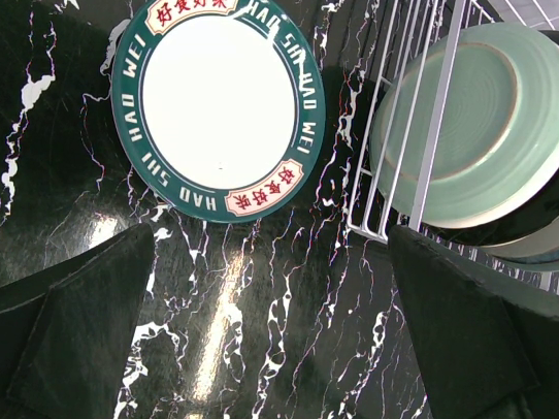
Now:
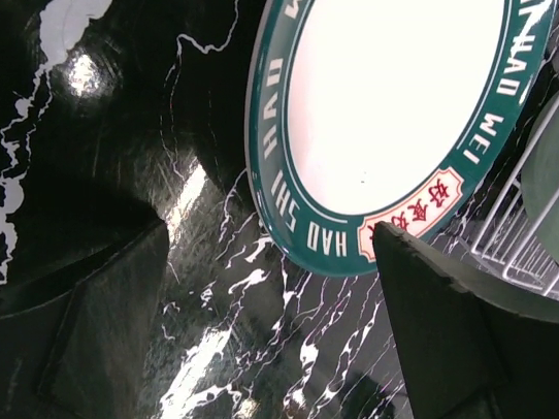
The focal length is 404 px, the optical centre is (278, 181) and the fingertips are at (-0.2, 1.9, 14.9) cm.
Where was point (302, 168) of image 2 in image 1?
[164, 152]
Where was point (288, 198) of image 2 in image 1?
[159, 169]
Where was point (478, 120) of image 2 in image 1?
[299, 127]
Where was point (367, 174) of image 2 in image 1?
[222, 164]
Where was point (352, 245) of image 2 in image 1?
[220, 205]
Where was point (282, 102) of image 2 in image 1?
[140, 116]
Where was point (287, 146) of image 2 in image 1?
[151, 140]
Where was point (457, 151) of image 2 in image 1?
[292, 148]
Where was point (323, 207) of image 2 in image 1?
[191, 181]
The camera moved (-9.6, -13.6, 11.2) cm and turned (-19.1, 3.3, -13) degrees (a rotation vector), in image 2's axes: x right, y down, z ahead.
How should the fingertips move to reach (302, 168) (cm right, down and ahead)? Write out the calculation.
Same point in image 1: (164, 152)
Lens distortion: small
Without the rotation = (164, 152) rotated by (19.1, -3.3, 13) degrees = (153, -25)
Disparity in y = -25 - 168 = -193 px
Pixels from centre = -25 - 181 = -206 px
Depth = (focal length * move down - pixels from centre * move ahead) / disparity = (404 * (-13.6) - (-206) * 11.2) / (-193) = (-5494.4 - (-2307.2)) / (-193) = -3187.2 / (-193) = 16.5 cm
Right of the camera = (x - centre x) * depth / focal length = (302 - 278) * 16.5 / 404 = 1.0 cm
Down from the camera = (y - centre y) * depth / focal length = (168 - 181) * 16.5 / 404 = -0.5 cm
Offset = (right, down, depth) - fingertips = (1.0, -0.5, 16.5) - (-0.2, 1.9, 14.9) = (1.2, -2.4, 1.6) cm
Would the fingertips close on that exact spot? no
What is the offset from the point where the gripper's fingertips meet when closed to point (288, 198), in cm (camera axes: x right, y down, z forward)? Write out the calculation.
Same point in image 1: (159, 169)
Lens distortion: small
Without the rotation = (159, 169) rotated by (19.1, -3.3, 13) degrees = (145, -6)
Disparity in y = -6 - 198 = -204 px
Pixels from centre = -6 - 181 = -187 px
Depth = (focal length * move down - pixels from centre * move ahead) / disparity = (404 * (-13.6) - (-187) * 11.2) / (-204) = (-5494.4 - (-2094.4)) / (-204) = -3400 / (-204) = 16.7 cm
Right of the camera = (x - centre x) * depth / focal length = (288 - 278) * 16.7 / 404 = 0.4 cm
Down from the camera = (y - centre y) * depth / focal length = (198 - 181) * 16.7 / 404 = 0.7 cm
Offset = (right, down, depth) - fingertips = (0.4, 0.7, 16.7) - (-0.2, 1.9, 14.9) = (0.6, -1.2, 1.8) cm
Would the fingertips close on that exact spot? no
